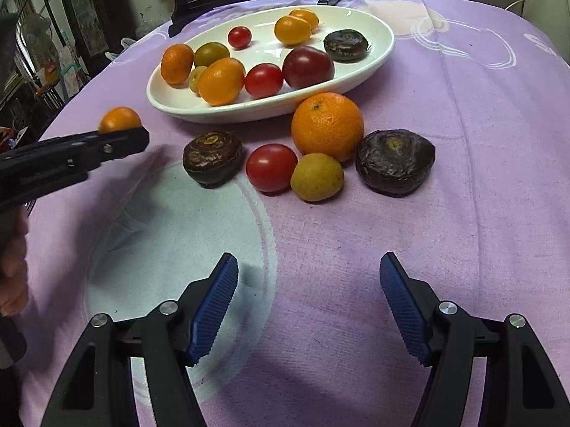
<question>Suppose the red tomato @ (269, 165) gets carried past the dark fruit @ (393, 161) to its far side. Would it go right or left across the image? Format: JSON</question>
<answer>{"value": "right"}</answer>
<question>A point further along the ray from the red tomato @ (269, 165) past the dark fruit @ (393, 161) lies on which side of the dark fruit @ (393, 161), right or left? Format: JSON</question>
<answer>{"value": "right"}</answer>
